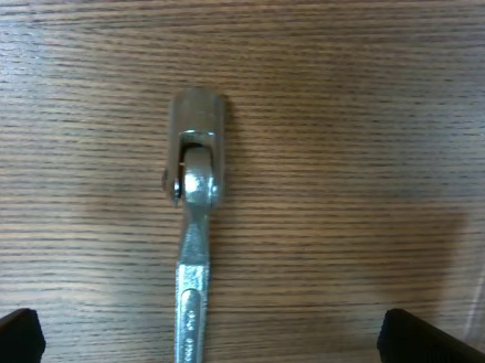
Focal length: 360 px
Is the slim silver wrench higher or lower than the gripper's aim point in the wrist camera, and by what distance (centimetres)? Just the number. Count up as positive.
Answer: 3.5
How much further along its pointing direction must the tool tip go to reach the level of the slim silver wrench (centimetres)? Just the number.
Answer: 1.5
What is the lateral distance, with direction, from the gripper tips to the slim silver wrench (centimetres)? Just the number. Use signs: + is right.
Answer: -0.5
